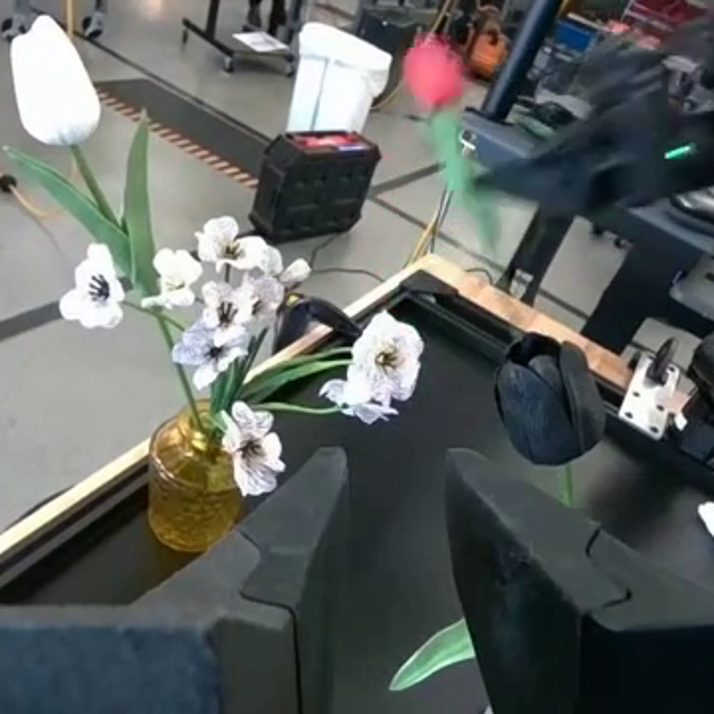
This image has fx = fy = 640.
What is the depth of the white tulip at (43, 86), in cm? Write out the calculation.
Actual span ≈ 3.1 cm
Edge pixels: (16, 99), (84, 68)
Span in pixels = √((84 − 16)² + (99 − 68)²) = 75 px
Distance from the camera = focal length × actual span ÷ span in pixels = 640 × 3.1 ÷ 75 = 26.5 cm
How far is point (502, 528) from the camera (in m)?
0.078
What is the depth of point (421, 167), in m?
3.770
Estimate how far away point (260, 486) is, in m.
0.222
